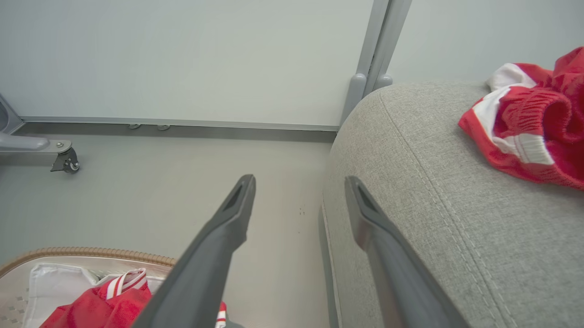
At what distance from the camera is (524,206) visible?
148mm

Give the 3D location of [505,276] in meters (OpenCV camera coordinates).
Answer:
(0.128, 0.068, 0.128)

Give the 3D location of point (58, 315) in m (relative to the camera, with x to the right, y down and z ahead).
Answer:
(-0.284, 0.185, 0.252)

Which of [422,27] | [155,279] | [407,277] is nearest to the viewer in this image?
[407,277]

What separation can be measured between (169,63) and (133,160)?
29.0cm

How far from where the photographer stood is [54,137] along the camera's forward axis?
2.184ft

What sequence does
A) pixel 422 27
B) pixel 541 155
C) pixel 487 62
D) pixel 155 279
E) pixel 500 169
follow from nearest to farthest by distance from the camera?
pixel 541 155 → pixel 500 169 → pixel 155 279 → pixel 422 27 → pixel 487 62

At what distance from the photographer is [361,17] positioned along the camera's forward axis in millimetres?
467

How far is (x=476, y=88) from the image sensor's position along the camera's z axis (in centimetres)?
26.4

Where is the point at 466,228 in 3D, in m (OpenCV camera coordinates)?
(0.122, 0.046, 0.153)

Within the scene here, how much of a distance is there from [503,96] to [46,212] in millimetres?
820

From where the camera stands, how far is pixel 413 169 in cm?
20.2

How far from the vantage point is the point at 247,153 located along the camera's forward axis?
2.170 ft

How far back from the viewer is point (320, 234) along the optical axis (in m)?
0.492

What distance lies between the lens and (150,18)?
45.5 cm

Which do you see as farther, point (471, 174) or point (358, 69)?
point (358, 69)

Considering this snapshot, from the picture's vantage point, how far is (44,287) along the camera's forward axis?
0.971ft

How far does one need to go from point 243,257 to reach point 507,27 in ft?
2.516

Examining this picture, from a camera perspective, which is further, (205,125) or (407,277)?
(205,125)

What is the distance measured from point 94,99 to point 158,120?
0.529ft

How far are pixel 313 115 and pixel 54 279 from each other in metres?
0.602

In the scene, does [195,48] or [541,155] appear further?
[195,48]

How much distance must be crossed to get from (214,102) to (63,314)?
492mm
